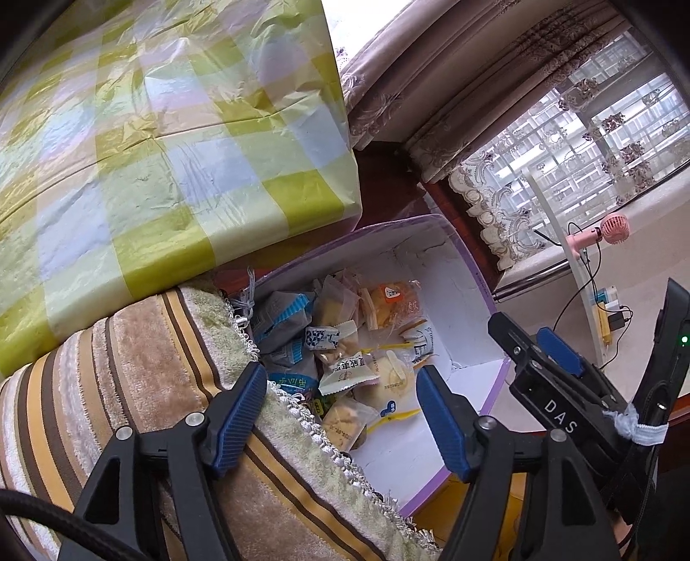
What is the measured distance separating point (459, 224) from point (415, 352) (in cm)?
153.8

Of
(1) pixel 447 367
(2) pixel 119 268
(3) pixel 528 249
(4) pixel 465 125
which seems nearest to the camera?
(2) pixel 119 268

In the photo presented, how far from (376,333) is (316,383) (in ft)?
0.350

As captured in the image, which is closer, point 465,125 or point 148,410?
point 148,410

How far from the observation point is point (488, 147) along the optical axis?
1.182 m

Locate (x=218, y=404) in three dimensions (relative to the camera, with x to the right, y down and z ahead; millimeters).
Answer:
(-42, 36, 79)

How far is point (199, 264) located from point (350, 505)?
15.2 cm

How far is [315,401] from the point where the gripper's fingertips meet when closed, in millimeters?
160

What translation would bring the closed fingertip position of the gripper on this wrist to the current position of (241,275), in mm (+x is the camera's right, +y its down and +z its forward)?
(-68, -51, 46)

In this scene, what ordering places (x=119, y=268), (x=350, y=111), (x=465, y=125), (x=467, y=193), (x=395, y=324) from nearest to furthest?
1. (x=119, y=268)
2. (x=395, y=324)
3. (x=350, y=111)
4. (x=465, y=125)
5. (x=467, y=193)

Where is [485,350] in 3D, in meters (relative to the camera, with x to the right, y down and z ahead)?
(0.230, 0.082, 0.370)

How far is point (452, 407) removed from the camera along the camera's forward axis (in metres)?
0.080

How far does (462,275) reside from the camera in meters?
0.368

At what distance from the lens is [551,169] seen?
1011mm

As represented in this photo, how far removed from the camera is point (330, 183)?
0.698 feet

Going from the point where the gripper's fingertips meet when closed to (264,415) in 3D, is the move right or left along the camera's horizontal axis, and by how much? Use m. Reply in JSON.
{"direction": "left", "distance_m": 0.032}

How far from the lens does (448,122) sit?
44.88 inches

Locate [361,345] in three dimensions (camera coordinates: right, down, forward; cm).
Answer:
(2.5, 5.6, 31.8)

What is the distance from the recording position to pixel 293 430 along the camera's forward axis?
10.8 cm

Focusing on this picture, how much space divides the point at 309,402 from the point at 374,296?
14.3 cm

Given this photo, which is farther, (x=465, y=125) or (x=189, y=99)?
(x=465, y=125)

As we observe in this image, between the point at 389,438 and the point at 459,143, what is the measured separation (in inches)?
55.93

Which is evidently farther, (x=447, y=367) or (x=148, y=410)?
(x=447, y=367)

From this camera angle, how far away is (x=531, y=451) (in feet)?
0.184

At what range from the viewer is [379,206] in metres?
1.332

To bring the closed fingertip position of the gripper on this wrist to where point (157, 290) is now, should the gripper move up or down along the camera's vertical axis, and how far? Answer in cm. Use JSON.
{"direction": "up", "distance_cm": 3.9}

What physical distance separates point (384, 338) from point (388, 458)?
0.157 metres
